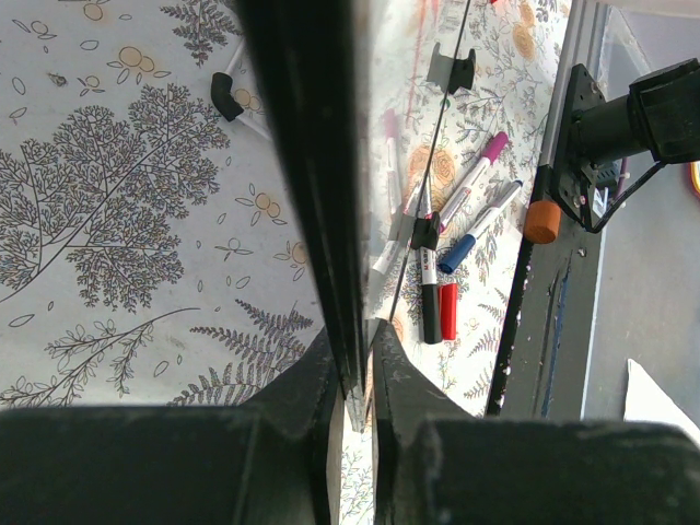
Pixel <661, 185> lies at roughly 679 mm from the camera.
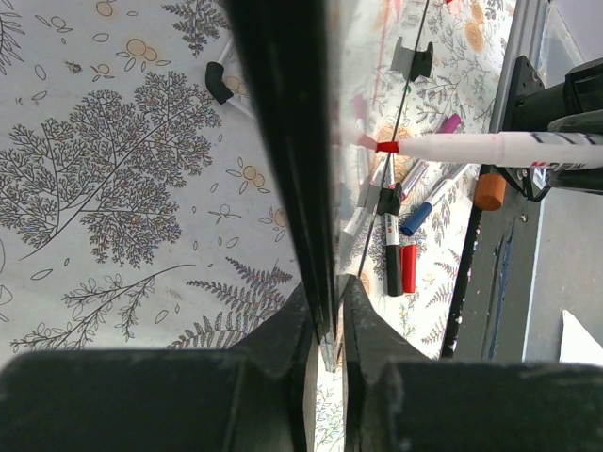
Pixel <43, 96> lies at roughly 210 mm from the camera.
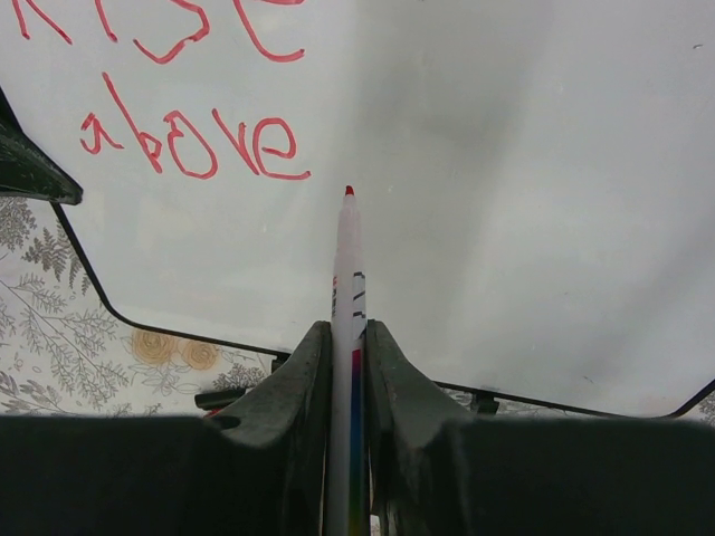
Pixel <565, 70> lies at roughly 182 mm from the camera.
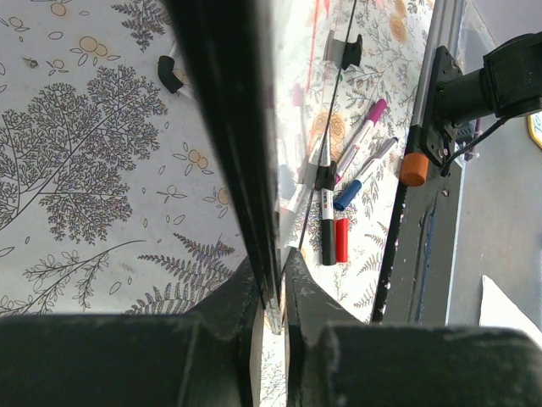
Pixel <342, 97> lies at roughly 387 mm from the camera.
